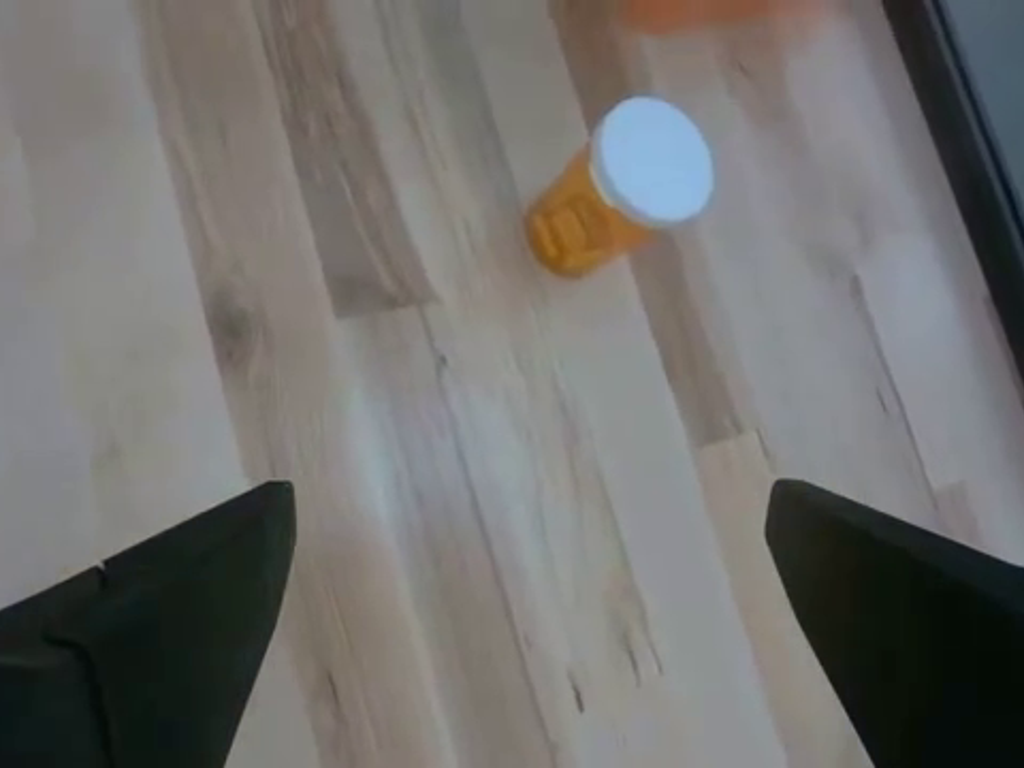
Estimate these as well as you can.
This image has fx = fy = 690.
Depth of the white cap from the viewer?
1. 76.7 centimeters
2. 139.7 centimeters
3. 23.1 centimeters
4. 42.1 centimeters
3. 23.1 centimeters
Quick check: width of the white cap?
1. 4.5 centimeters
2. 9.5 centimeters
1. 4.5 centimeters
